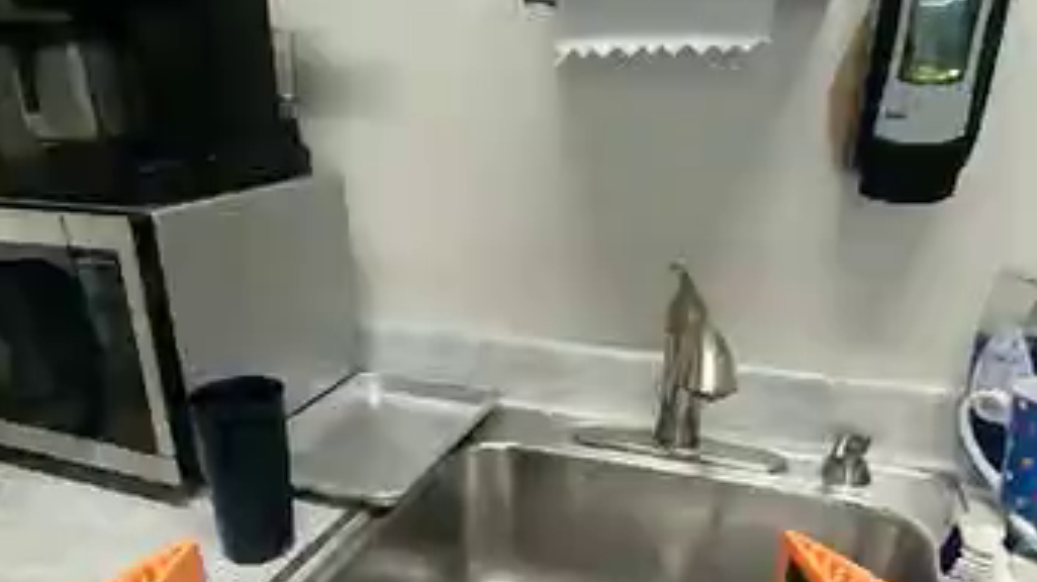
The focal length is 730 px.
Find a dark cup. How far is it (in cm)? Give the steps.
Location: (238, 413)
Opposite edges: (234, 377), (252, 561)
Apparent size = √((252 - 234)² + (561 - 377)²) = 185 px
Actual size ≈ 18.3 cm
Distance from the camera = focal length · actual size / apparent size = 730 · 18.3 / 185 = 72.2 cm
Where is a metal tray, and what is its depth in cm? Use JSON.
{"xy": [374, 434], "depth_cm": 96.8}
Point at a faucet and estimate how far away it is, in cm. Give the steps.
Location: (695, 362)
Opposite edges: (689, 448), (706, 301)
Apparent size = √((706 - 689)² + (448 - 301)²) = 148 px
Actual size ≈ 18.2 cm
Distance from the camera = focal length · actual size / apparent size = 730 · 18.2 / 148 = 89.8 cm
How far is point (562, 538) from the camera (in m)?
0.958
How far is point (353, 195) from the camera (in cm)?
108.2
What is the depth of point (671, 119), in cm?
88.9
